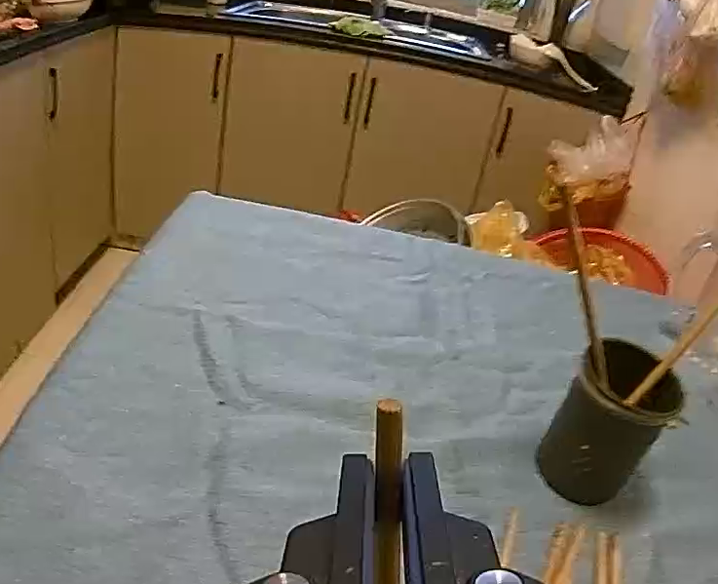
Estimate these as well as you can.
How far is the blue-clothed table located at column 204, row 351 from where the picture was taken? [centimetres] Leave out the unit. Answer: 46.3
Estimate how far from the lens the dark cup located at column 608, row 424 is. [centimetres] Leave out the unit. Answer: 36.2
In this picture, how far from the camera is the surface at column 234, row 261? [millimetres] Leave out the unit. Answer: 579
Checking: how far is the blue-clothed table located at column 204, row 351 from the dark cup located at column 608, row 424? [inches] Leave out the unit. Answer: 12.1
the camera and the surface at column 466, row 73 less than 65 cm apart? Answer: no
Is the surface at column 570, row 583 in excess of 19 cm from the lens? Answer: yes
